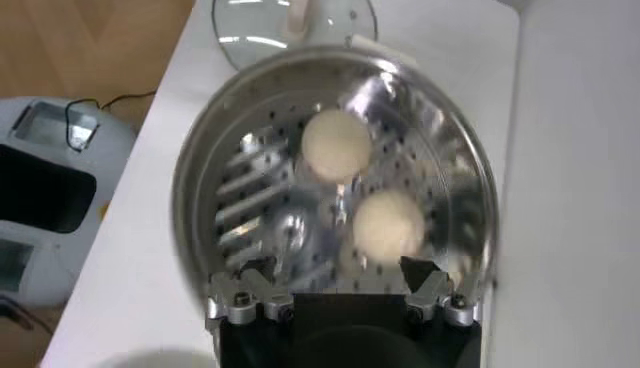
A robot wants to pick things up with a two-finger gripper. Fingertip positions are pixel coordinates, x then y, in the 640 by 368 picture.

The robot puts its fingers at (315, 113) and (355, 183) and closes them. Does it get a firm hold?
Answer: Yes

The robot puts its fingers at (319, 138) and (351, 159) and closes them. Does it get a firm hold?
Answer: No

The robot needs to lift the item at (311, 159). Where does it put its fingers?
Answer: [[300, 124], [369, 172]]

